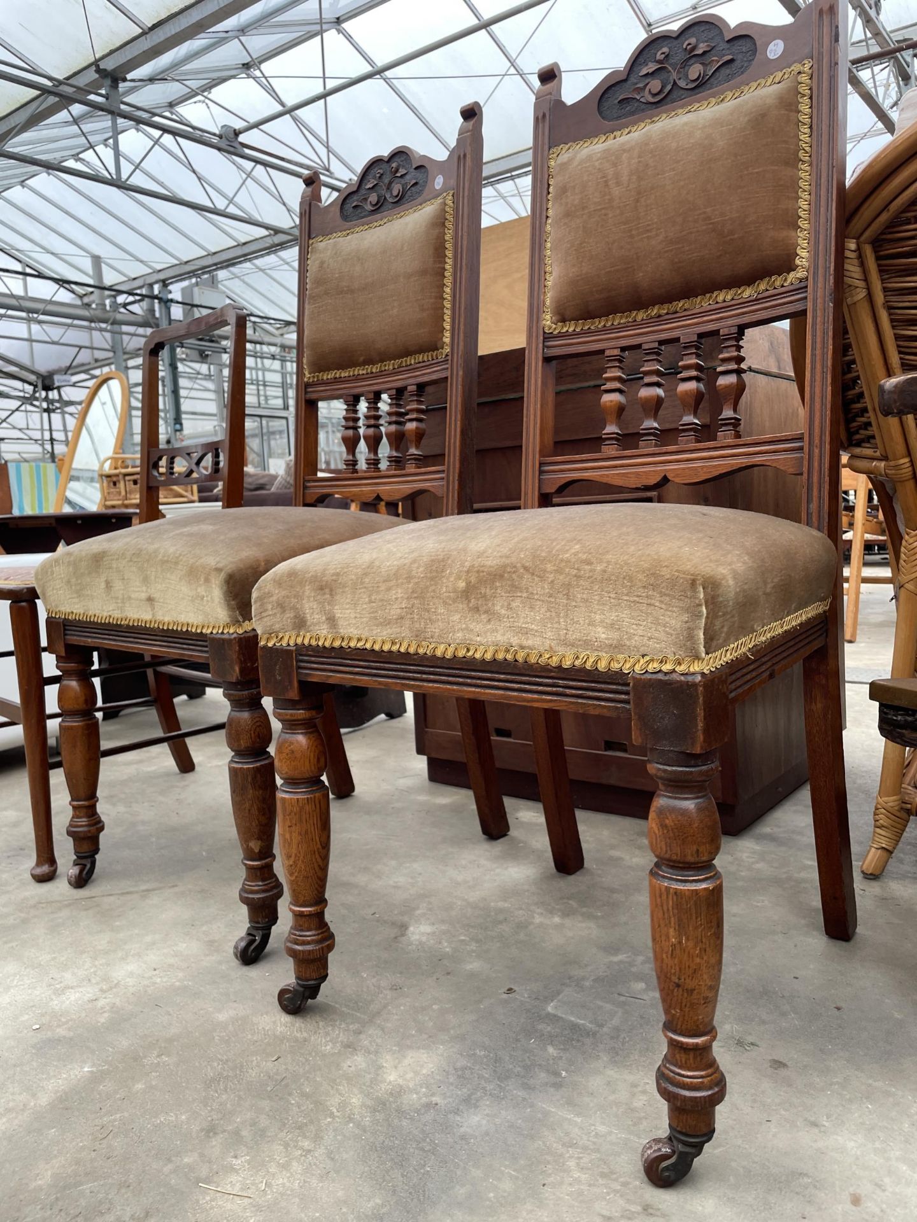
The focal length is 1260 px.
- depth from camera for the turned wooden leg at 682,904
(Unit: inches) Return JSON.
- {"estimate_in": 38}
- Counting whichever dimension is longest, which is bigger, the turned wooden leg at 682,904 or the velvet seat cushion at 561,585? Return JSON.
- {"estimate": "velvet seat cushion"}
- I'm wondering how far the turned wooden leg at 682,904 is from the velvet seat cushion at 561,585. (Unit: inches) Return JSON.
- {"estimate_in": 10}
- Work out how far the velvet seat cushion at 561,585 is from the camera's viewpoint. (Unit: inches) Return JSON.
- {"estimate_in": 39}
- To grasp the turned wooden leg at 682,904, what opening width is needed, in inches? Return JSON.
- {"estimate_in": 2}
